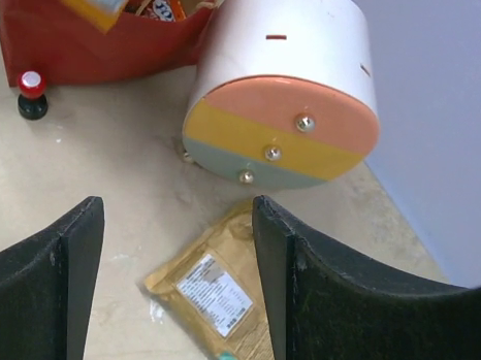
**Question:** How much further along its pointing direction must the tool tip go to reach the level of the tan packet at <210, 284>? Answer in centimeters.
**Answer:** Roughly 11.9 cm.

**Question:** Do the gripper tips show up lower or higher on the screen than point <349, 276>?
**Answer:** Higher.

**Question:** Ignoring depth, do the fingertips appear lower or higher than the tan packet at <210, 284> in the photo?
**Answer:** Higher.

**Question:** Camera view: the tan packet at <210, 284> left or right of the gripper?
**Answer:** Right.

